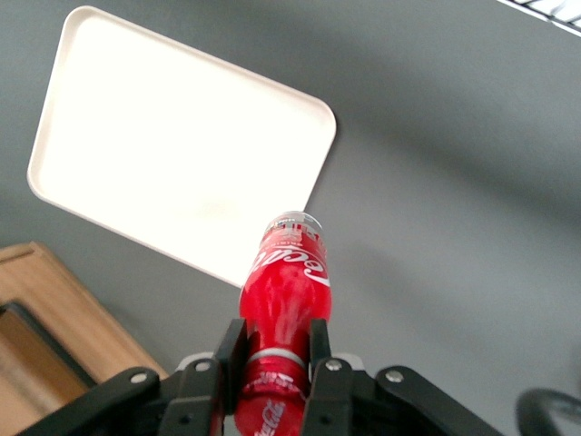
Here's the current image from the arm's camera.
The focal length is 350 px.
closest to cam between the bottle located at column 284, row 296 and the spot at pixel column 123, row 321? bottle located at column 284, row 296
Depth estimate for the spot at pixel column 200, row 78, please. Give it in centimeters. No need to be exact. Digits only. 45
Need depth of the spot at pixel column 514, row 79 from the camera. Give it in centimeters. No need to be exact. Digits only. 42
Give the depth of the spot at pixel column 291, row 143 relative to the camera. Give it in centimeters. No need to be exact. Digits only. 45
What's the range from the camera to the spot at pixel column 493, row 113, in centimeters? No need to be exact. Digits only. 43
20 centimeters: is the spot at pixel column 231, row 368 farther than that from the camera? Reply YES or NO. NO.
